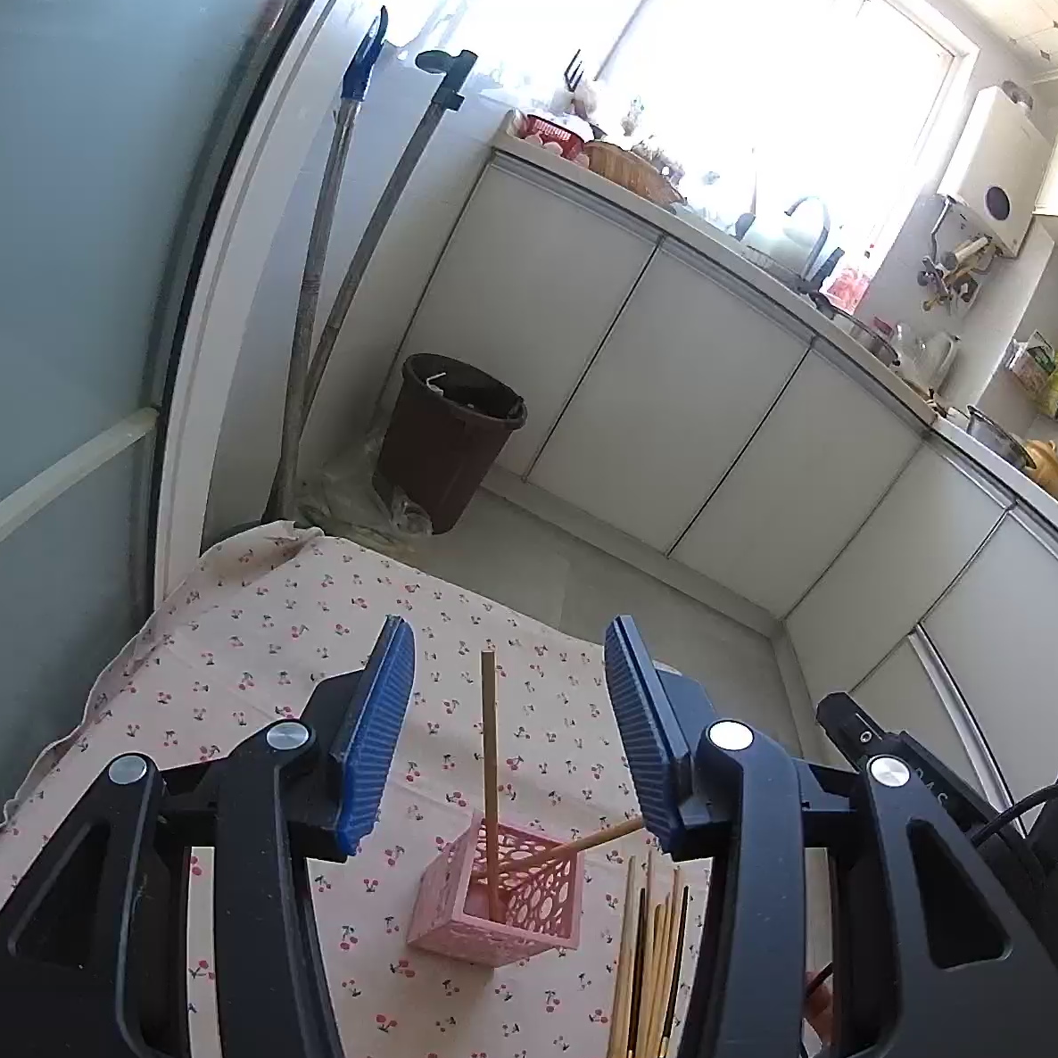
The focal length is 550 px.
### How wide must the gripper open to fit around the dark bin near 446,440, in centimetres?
Somewhere near 21.6 cm.

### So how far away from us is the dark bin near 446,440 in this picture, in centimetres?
The dark bin near 446,440 sits about 98.8 cm away.

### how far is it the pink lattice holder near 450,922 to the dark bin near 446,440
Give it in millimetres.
Approximately 831 mm.

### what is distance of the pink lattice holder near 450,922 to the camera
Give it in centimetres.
About 23.1 cm.

